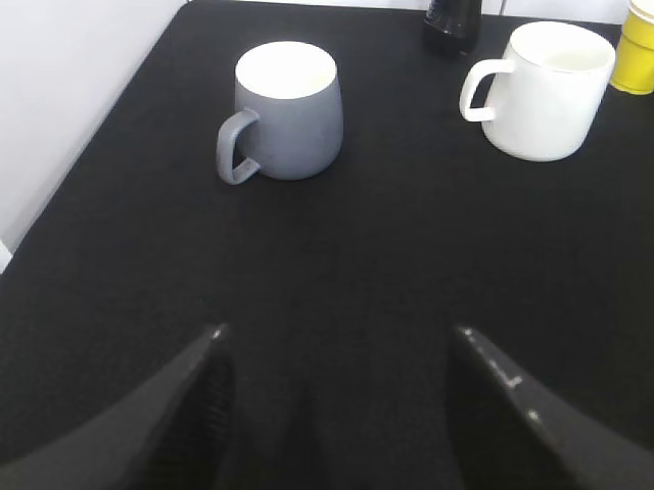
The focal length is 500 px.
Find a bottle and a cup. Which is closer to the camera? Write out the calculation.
Bottle: pixel (453, 20), depth ~ 53.5 cm
Cup: pixel (548, 87), depth ~ 40.5 cm
Compare the depths: 40.5 < 53.5
Closer: cup
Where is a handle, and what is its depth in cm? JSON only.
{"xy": [241, 119], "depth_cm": 36.9}
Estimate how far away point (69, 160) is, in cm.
48.2
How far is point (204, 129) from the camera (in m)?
0.459
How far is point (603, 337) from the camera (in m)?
0.320
